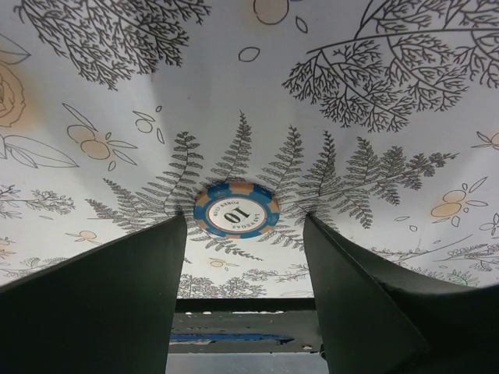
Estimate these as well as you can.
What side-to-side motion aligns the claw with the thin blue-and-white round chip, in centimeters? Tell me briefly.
0.3 cm left to line up with the thin blue-and-white round chip.
